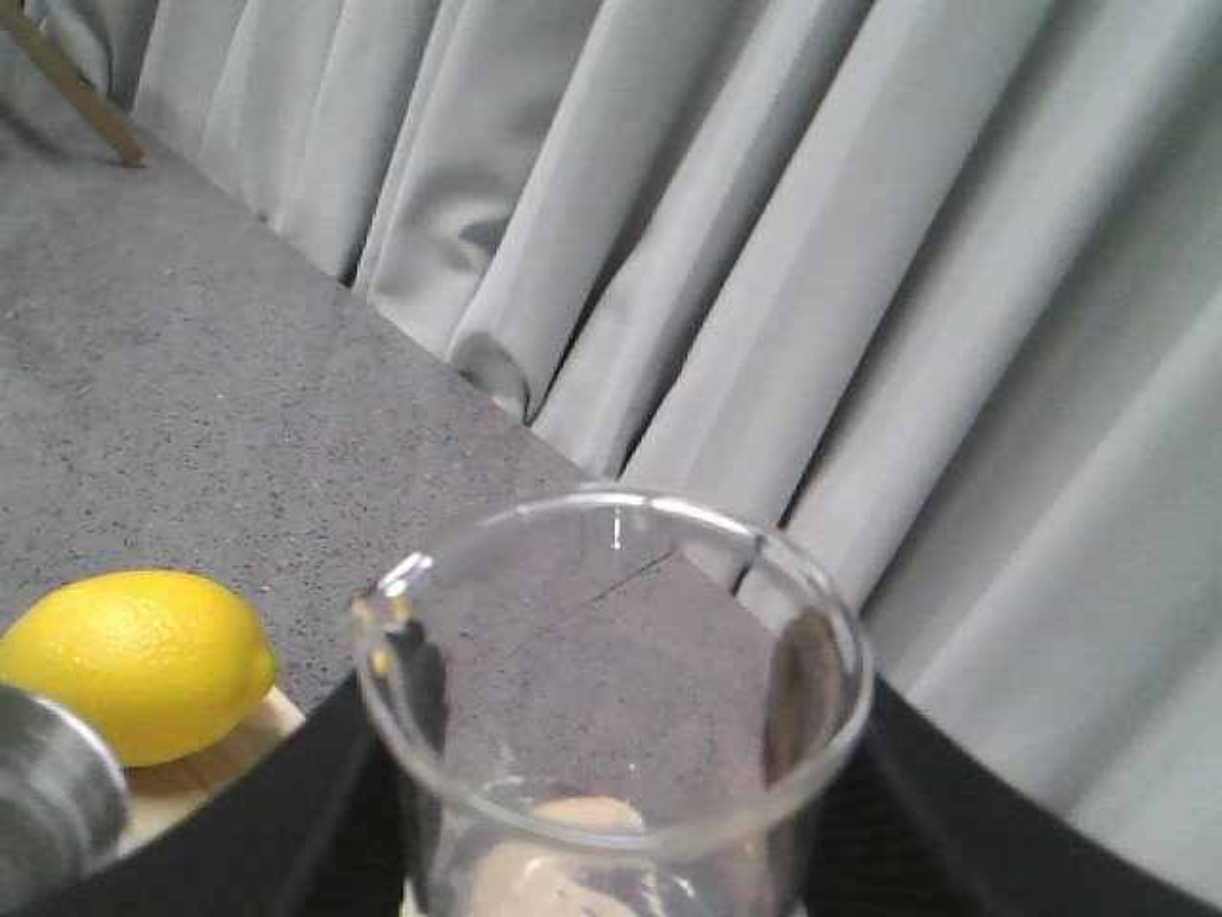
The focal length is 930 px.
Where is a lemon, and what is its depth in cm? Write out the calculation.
Position in the image: (159, 654)
Endpoints: (55, 593), (238, 719)
Size in pixels = √((238 − 55)² + (719 − 593)²) = 222 px
True size ≈ 7.2 cm
Distance = focal length × true size ÷ size in pixels = 930 × 7.2 ÷ 222 = 30.2 cm
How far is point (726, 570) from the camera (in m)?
0.111
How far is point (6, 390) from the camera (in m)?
0.506
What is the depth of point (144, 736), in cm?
30.4
